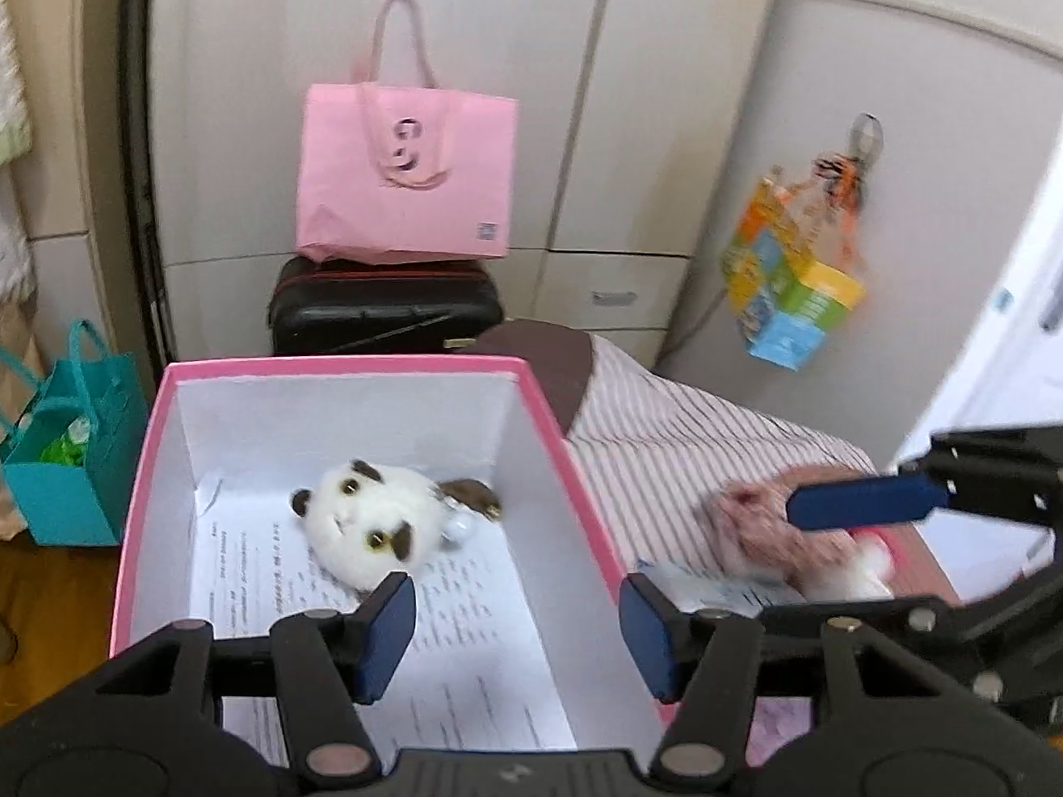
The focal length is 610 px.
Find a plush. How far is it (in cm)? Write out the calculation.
Location: (372, 520)
Endpoints: (363, 460), (427, 561)
Apparent size = √((427 - 363)² + (561 - 460)²) = 120 px
Actual size ≈ 6.0 cm
Distance = focal length × actual size / apparent size = 610 × 6.0 / 120 = 30.5 cm
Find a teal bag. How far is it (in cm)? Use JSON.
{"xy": [67, 505], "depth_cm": 72.7}
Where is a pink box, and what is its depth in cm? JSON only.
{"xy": [520, 648], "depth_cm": 32.6}
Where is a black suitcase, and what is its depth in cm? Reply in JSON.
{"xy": [336, 305], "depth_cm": 81.5}
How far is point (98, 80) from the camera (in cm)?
72.0
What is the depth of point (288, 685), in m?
0.076
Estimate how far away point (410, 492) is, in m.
0.306
